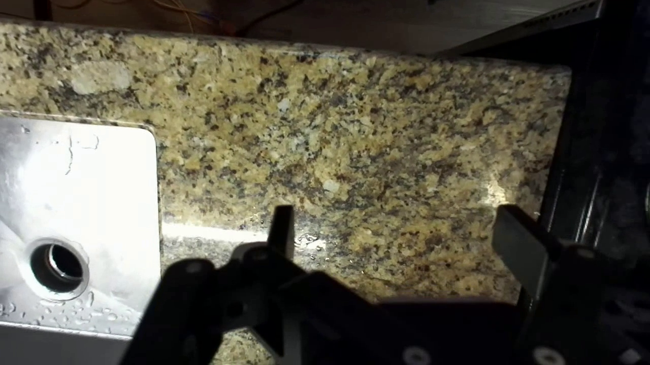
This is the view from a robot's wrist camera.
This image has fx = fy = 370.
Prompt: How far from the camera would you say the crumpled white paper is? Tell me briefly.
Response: This photo doesn't show any crumpled white paper.

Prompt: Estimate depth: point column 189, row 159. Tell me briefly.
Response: The camera is 38.5 cm from point column 189, row 159.

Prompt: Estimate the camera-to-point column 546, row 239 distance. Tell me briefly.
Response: I'd estimate 12.8 cm.

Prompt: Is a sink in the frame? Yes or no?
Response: yes

